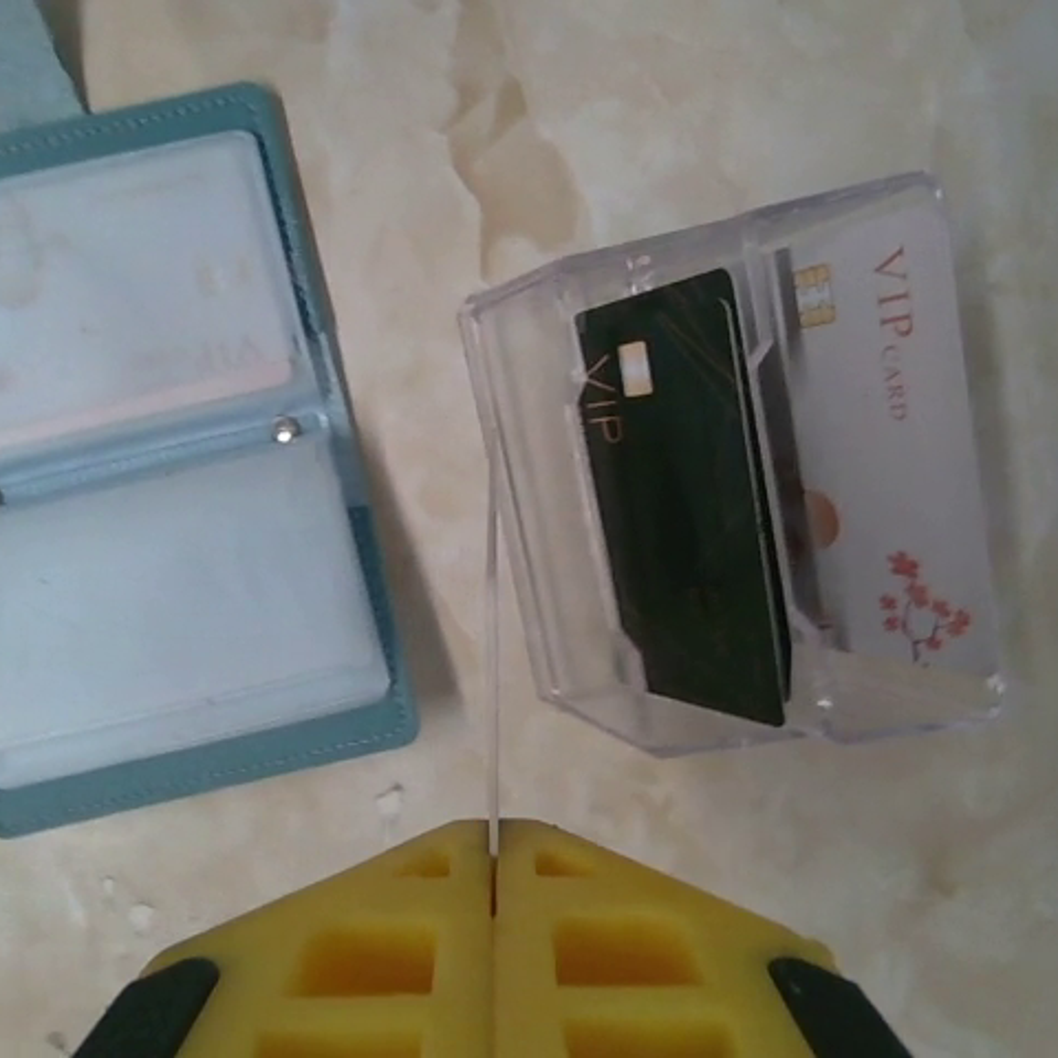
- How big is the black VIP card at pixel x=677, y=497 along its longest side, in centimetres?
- I make the black VIP card at pixel x=677, y=497 about 8.9cm.
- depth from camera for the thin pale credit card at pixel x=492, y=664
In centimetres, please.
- The depth is 22.2cm.
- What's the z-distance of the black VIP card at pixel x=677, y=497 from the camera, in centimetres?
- That's 18.0cm.
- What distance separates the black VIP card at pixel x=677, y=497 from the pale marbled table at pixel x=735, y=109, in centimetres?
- It's about 9.9cm.
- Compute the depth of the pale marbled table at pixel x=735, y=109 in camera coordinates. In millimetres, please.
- I'd say 205mm.
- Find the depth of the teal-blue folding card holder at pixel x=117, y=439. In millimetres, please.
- Roughly 200mm from the viewpoint.
